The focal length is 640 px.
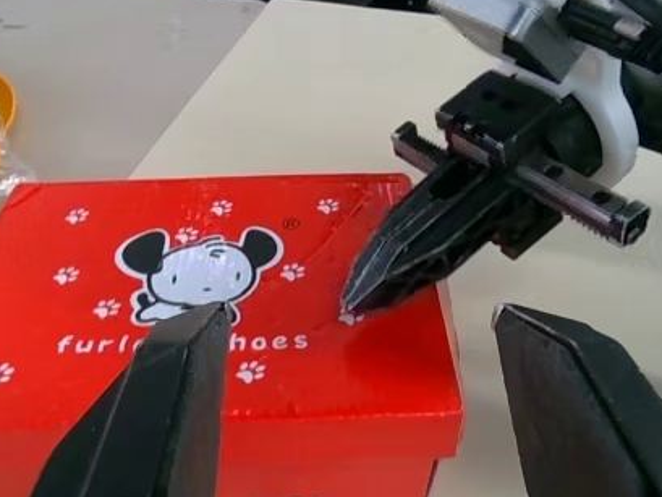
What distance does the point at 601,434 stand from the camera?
0.223 ft

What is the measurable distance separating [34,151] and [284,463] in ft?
1.04

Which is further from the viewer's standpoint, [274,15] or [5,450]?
[274,15]

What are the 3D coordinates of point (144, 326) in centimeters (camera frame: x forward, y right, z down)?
(23.2, -6.9, 2.9)

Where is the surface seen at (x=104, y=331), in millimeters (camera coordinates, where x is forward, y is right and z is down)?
(231, -84, 31)

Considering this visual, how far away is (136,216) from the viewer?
0.28 metres

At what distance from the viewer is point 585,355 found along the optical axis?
0.08m

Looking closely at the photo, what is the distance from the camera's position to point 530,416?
89mm

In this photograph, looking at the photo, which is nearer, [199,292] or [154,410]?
[154,410]

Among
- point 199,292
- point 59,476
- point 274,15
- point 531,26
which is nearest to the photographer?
point 59,476

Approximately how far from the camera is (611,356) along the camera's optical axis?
0.08 meters

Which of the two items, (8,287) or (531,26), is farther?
(8,287)

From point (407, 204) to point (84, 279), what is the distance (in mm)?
130

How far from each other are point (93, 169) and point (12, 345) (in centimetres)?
21.3

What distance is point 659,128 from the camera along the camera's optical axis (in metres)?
0.23

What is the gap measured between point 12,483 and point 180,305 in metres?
0.09

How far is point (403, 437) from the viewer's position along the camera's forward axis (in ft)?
0.68

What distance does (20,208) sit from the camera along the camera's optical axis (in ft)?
0.93

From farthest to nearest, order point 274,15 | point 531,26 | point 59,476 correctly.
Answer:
point 274,15 → point 531,26 → point 59,476

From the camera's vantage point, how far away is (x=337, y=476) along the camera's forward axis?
0.23 metres

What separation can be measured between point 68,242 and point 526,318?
22.2 centimetres

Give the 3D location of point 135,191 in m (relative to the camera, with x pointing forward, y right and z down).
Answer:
(0.289, -0.089, -0.025)

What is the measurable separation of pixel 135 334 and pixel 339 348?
7.5 cm
